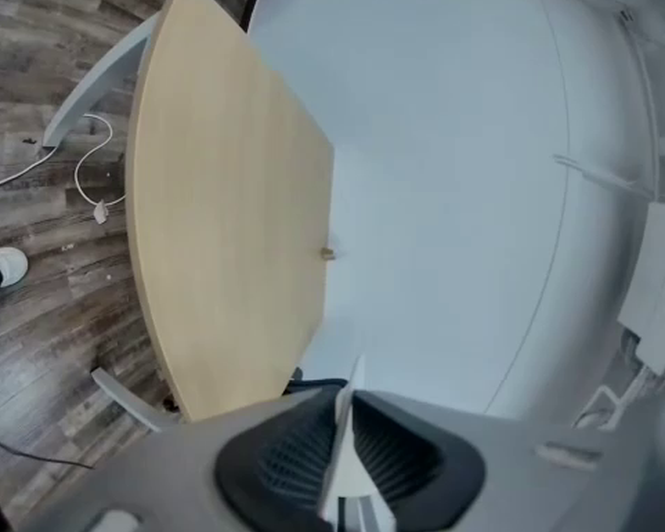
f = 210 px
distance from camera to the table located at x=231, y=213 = 0.39 m
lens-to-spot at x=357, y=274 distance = 1.18 m
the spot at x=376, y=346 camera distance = 1.27 m
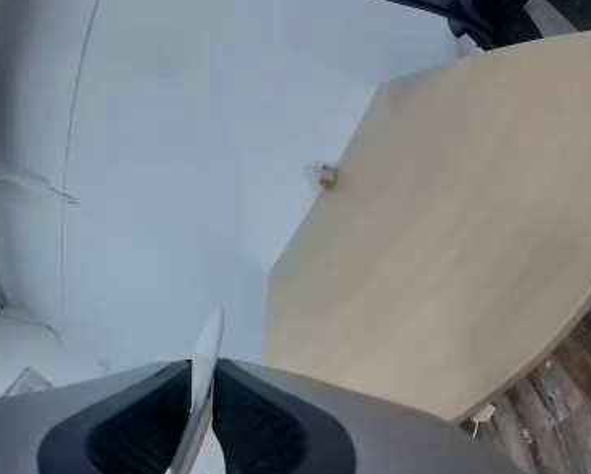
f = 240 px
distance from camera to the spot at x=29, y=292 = 1.46 m
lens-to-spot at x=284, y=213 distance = 1.18 m
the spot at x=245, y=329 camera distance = 1.51 m
